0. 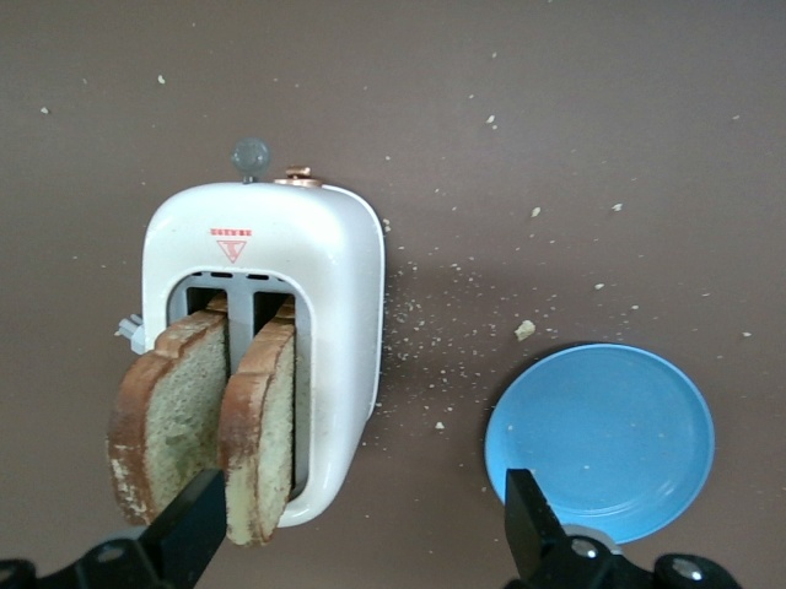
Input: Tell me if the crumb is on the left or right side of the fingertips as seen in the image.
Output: right
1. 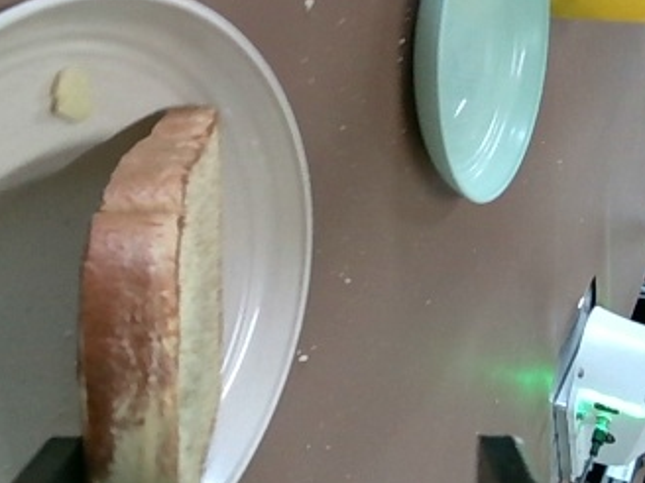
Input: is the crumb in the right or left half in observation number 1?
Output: left
